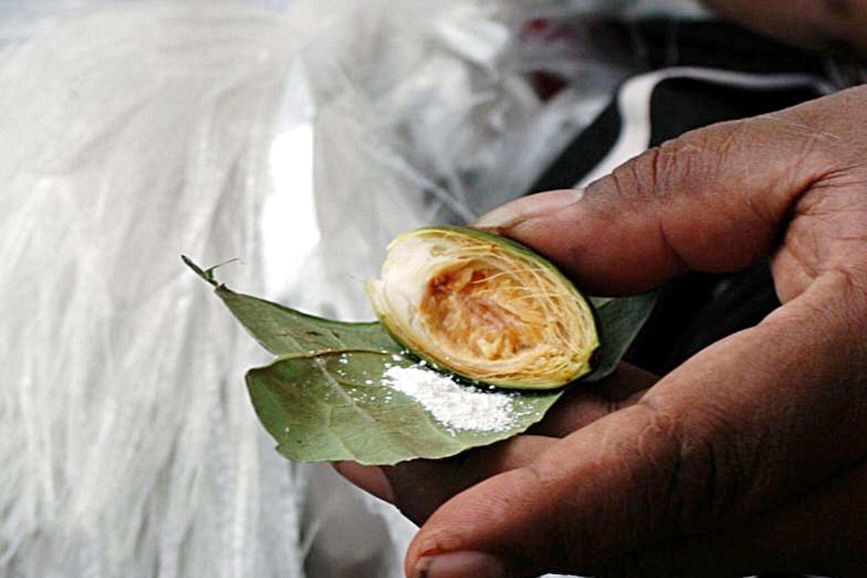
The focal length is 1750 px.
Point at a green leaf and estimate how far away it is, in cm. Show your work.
Location: (361, 394)
Endpoints: (248, 386), (615, 366)
Size in the image = sqrt((615 - 248)^2 + (386 - 366)^2) = 368 px
Real size ≈ 6.7 cm
Distance = focal length * real size / size in the image = 1750 * 6.7 / 368 = 31.9 cm
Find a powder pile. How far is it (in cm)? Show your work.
Location: (453, 399)
Endpoints: (384, 374), (511, 422)
Size in the image = sqrt((511 - 384)^2 + (422 - 374)^2) = 136 px
Real size ≈ 2.5 cm
Distance = focal length * real size / size in the image = 1750 * 2.5 / 136 = 32.2 cm
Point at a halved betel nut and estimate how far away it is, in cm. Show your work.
Location: (484, 310)
Endpoints: (383, 267), (592, 352)
Size in the image = sqrt((592 - 383)^2 + (352 - 267)^2) = 226 px
Real size ≈ 4.4 cm
Distance = focal length * real size / size in the image = 1750 * 4.4 / 226 = 34.1 cm
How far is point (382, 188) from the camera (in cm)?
42.8
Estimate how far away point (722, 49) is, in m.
0.46
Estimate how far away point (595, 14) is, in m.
0.50
